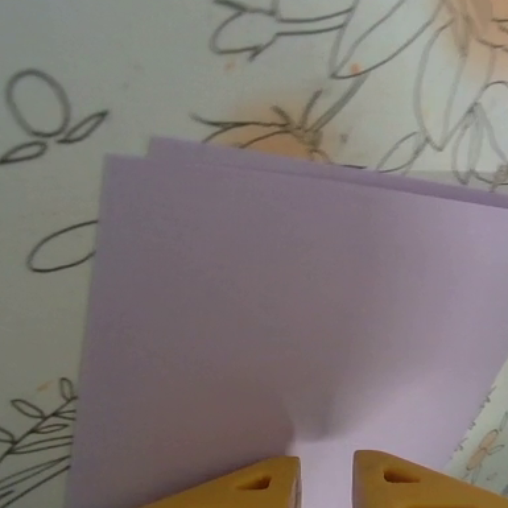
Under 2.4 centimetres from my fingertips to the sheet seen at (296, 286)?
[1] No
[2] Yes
1
